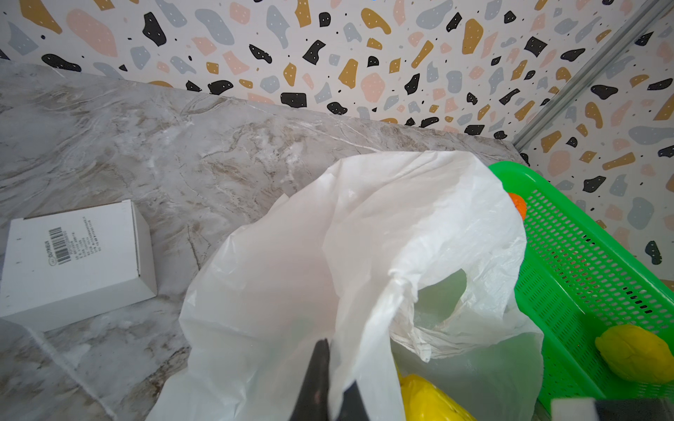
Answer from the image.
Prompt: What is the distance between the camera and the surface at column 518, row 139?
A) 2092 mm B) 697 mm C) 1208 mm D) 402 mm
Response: B

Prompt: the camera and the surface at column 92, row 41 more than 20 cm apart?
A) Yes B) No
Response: A

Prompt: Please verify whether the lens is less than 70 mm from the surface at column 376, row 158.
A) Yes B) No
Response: B

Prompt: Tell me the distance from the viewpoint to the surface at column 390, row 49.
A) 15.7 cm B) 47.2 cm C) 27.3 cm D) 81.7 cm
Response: B

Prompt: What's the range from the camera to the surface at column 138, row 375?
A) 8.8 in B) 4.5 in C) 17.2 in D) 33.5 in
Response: A

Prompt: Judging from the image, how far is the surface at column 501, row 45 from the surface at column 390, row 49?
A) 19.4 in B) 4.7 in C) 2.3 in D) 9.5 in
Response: D

